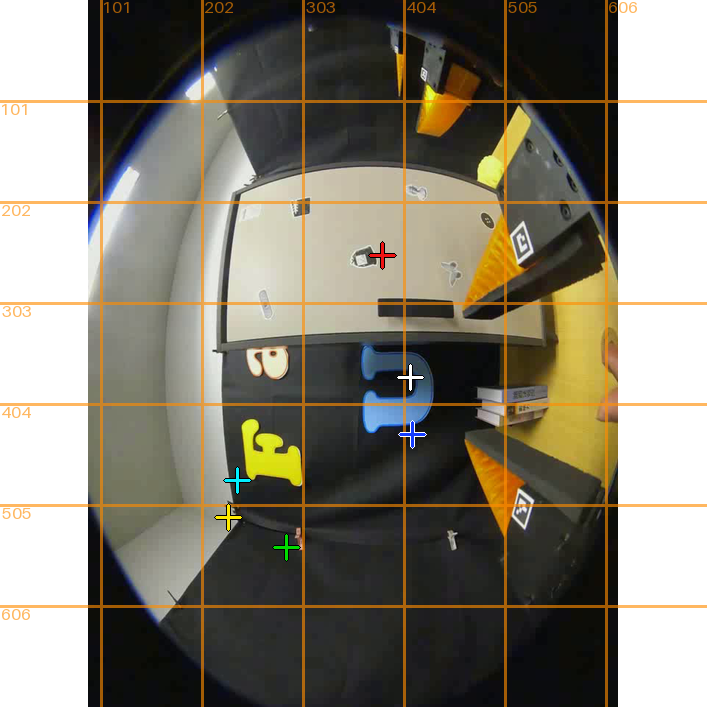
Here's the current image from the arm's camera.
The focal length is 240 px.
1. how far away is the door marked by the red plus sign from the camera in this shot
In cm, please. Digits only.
38.0
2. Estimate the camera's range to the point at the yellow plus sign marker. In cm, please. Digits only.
85.6
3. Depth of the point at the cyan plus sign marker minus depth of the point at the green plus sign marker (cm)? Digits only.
17.7
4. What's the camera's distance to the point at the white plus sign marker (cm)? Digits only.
84.5
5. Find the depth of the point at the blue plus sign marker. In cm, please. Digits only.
83.5
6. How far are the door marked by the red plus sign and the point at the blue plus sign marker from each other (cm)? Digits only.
68.9
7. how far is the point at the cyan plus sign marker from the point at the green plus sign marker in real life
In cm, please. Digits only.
41.4
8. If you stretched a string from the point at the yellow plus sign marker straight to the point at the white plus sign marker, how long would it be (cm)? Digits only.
126.6
